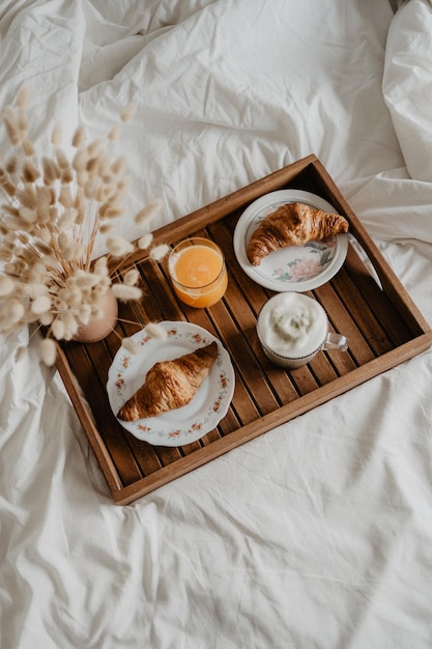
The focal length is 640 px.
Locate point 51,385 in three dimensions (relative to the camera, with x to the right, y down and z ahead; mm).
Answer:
(-342, 126, 1328)

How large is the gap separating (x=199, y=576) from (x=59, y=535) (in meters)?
0.28

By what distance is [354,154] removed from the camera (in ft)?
4.88

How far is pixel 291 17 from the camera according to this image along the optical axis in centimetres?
156

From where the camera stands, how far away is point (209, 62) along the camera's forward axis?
1527 millimetres

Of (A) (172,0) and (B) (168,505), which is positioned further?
(A) (172,0)

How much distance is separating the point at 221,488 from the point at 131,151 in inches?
31.7

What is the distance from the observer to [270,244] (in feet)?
4.36

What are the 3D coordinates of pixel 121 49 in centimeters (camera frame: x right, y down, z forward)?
(-24, -69, 161)

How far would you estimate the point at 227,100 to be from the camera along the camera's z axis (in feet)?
4.96

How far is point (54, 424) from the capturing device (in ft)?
4.26

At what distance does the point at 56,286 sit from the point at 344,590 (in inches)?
29.4

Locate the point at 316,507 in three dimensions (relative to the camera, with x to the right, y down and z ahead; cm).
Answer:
(19, 34, 120)

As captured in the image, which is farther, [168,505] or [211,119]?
[211,119]

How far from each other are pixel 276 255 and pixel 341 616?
0.71m

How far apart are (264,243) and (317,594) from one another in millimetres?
683

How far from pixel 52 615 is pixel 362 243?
941mm

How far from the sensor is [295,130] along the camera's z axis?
146 cm

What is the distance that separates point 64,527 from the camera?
122 cm

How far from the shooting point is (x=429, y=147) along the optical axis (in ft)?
4.55
